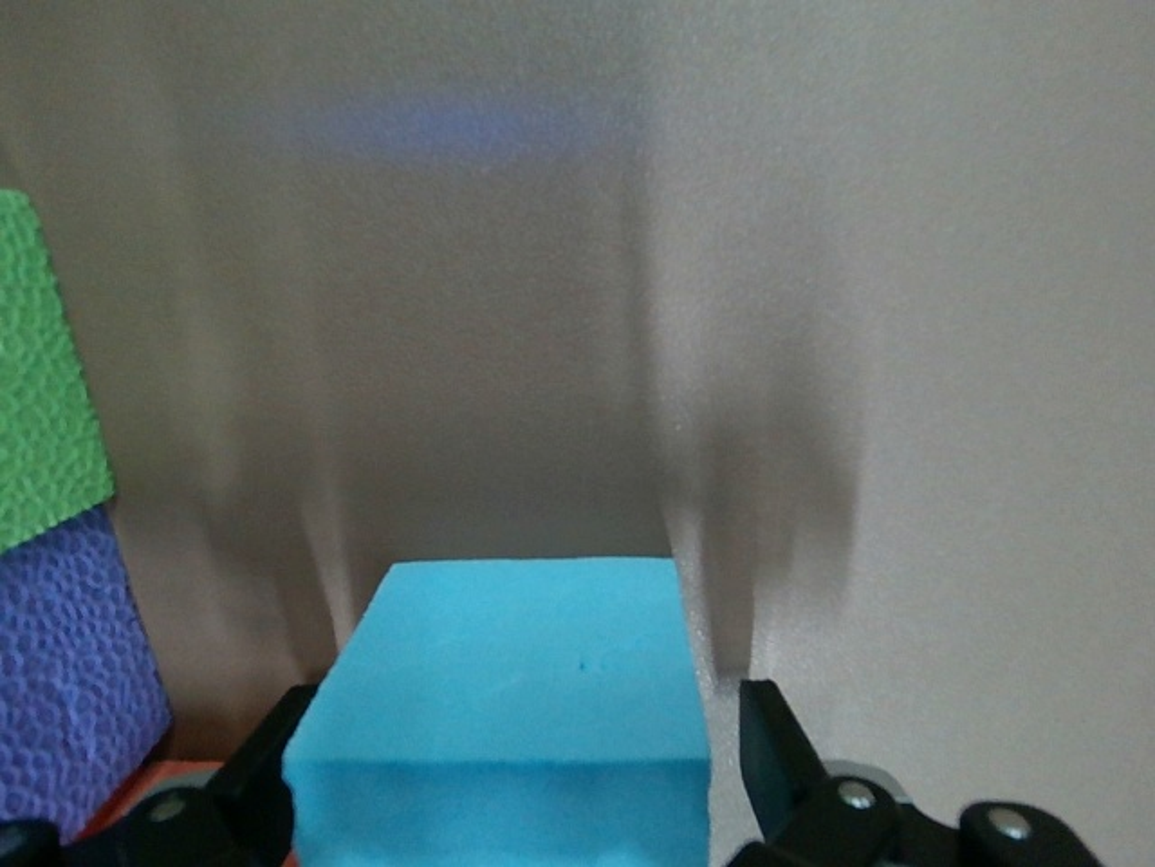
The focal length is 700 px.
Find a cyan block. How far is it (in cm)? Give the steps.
Pixel: (508, 698)
Opposite edges: (305, 712), (702, 712)
Apparent size = 702 - 305 = 397 px
Actual size ~ 6.2 cm
Depth = focal length * actual size / apparent size = 700 * 6.2 / 397 = 10.9 cm
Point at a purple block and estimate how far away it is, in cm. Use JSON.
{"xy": [74, 671], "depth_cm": 13.8}
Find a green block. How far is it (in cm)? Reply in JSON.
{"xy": [47, 362], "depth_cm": 13.3}
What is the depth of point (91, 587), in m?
0.144
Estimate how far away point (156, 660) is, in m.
0.160
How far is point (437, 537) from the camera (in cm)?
15.1
